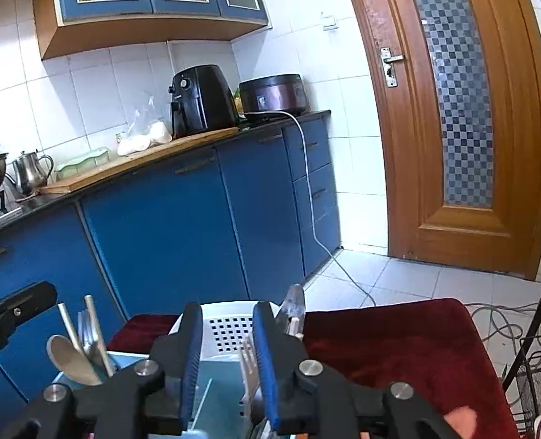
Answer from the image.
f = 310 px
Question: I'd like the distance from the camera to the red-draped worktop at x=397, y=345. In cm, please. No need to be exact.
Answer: About 35cm.

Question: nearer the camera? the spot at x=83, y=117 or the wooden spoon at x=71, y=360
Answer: The wooden spoon at x=71, y=360, it seems.

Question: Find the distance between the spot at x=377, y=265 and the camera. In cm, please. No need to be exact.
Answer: 153cm.

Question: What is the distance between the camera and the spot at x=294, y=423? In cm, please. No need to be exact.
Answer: Close to 6cm.

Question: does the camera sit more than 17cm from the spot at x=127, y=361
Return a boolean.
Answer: True

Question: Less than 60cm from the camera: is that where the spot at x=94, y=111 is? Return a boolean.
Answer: False

